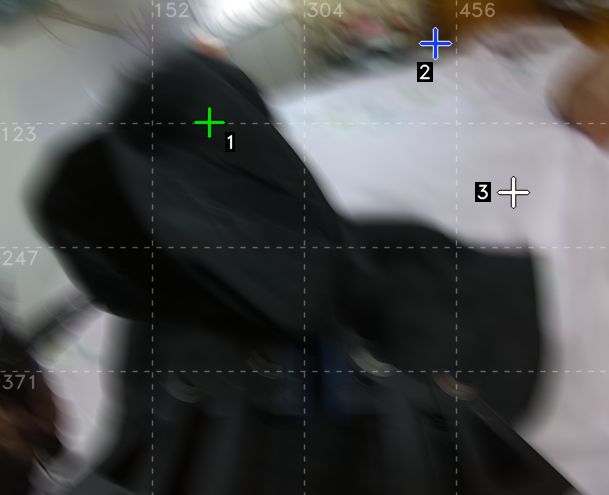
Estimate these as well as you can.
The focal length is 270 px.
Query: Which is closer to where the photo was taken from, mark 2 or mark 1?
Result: Of mark 2 and mark 1, the one in front from the camera's view is mark 1.
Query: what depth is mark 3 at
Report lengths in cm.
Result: The depth at mark 3 is 28.8 cm.
